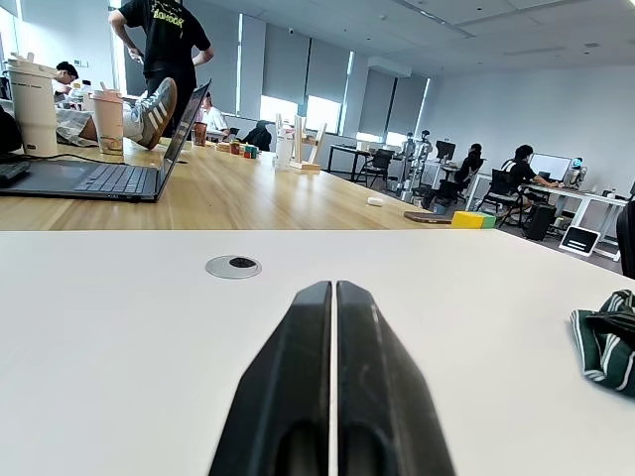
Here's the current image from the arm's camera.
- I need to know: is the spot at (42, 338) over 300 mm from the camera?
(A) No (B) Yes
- (A) No
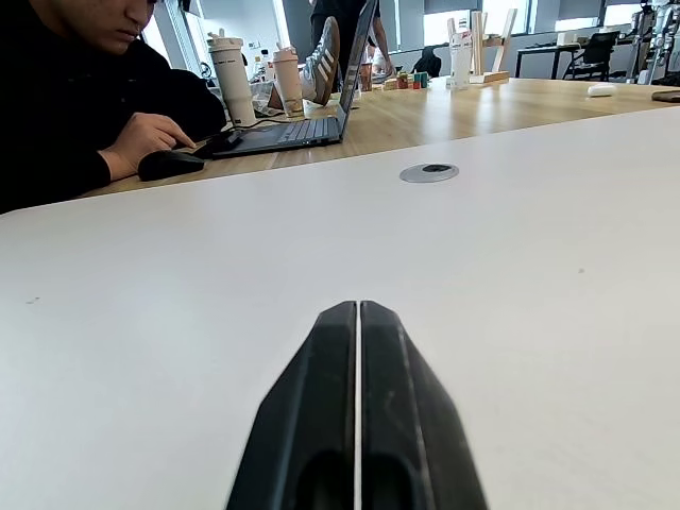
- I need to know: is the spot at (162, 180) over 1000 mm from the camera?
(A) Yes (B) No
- (B) No
